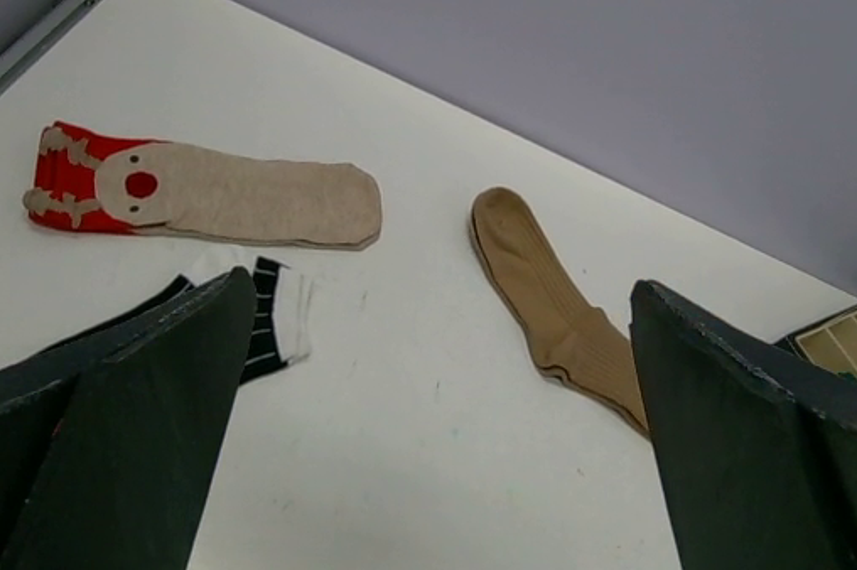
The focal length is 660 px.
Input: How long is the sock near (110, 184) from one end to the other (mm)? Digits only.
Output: 242
